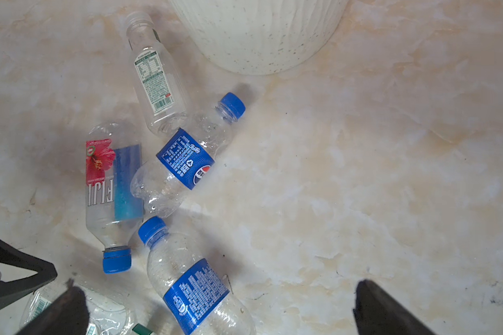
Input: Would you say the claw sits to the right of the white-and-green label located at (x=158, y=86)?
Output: Yes.
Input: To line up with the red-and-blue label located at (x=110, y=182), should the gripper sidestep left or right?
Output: left
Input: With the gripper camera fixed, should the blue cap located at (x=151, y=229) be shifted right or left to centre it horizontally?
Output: right
